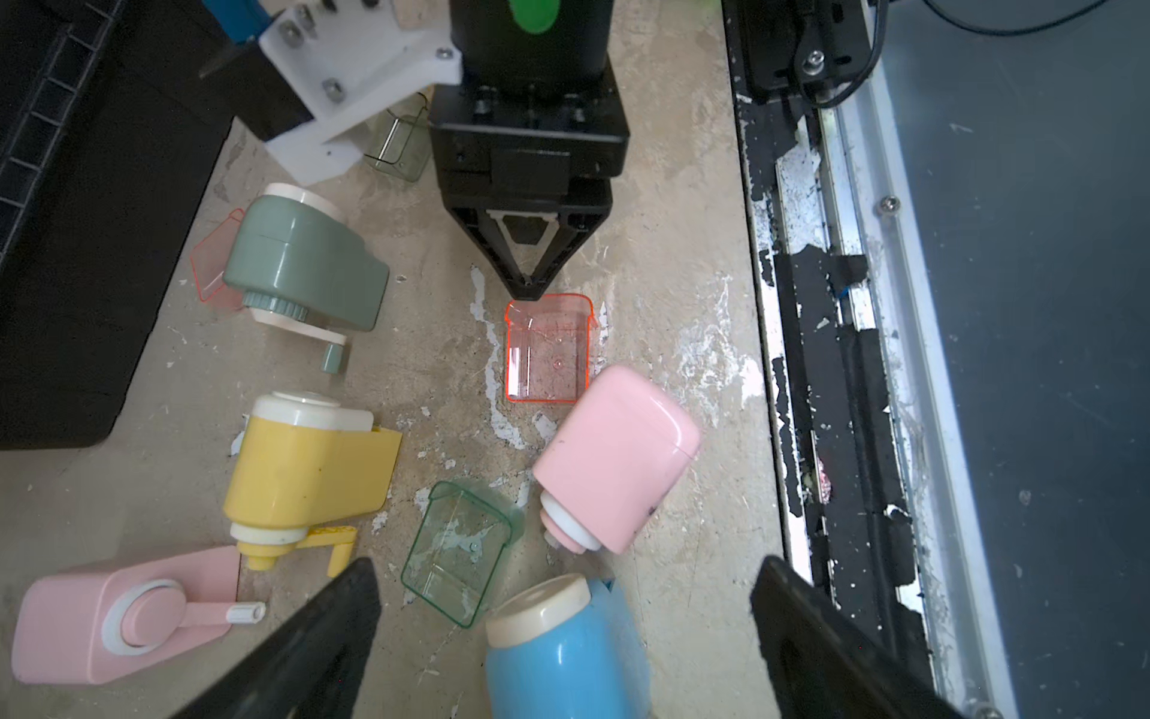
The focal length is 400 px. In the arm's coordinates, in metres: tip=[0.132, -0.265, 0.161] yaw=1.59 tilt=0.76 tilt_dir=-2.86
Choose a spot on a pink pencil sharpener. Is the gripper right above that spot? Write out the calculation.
Pink pencil sharpener: at (617, 458)
Where the gripper would land: (616, 531)
Offset right in the picture ~ 0.002 m
Offset up in the picture ~ 0.028 m
Picture right, in the arm's axes = (cos(yaw), sin(yaw)) = (cos(1.59), sin(1.59)) = (-0.019, 1.000)
Picture up, in the arm's axes = (-sin(yaw), cos(yaw)) = (-1.000, -0.019)
Move = offset right * picture right + offset up * picture up = 0.002 * (-0.019, 1.000) + 0.028 * (-1.000, -0.019) = (-0.028, 0.001) m
New position = tip + move = (0.132, -0.265) + (-0.028, 0.001) = (0.104, -0.264) m
Distance to move = sqrt((-0.028)**2 + 0.001**2) = 0.028 m
Lined up (within 0.02 m)? 0.028 >= 0.02, so no
